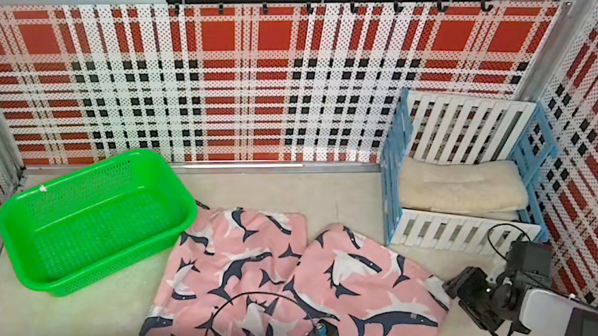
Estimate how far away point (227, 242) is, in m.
1.10
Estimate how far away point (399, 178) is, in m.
1.10
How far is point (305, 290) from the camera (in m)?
1.02
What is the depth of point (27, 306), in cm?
99.7
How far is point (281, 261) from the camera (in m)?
1.06
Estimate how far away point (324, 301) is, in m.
1.00
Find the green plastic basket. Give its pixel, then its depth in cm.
(75, 232), 111.0 cm
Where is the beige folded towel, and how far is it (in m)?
(440, 189), 1.100 m
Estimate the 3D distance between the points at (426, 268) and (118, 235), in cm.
66.0
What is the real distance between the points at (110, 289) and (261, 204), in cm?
39.1
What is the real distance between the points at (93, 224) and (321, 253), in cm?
51.2
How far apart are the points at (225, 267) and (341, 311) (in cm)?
25.2
